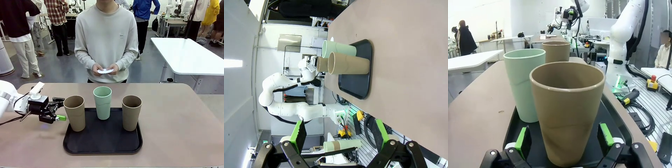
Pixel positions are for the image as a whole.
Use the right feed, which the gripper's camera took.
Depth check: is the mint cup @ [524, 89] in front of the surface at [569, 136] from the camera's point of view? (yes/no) No
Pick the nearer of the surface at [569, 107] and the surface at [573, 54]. The surface at [569, 107]
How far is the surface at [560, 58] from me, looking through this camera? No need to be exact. 14 inches
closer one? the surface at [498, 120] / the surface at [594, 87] The surface at [594, 87]
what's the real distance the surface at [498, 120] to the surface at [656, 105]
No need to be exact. 29 inches
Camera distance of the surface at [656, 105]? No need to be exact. 22 inches
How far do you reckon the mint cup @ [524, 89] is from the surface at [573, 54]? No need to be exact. 79 inches
